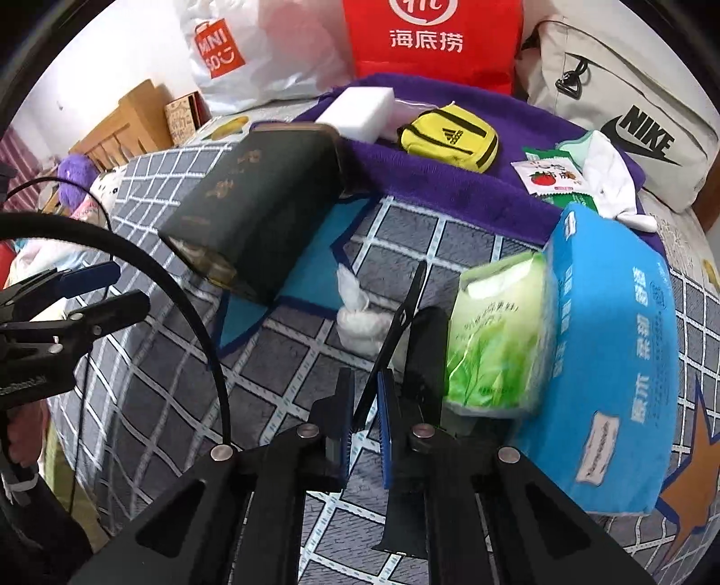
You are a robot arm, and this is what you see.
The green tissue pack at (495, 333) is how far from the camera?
10.9 cm
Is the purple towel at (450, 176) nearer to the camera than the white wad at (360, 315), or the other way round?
The white wad
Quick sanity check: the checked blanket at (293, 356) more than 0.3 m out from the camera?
Nope
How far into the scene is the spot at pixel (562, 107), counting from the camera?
20.1 cm
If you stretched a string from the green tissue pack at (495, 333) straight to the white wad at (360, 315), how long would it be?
6.5 cm
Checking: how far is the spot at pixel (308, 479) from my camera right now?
6.5 cm
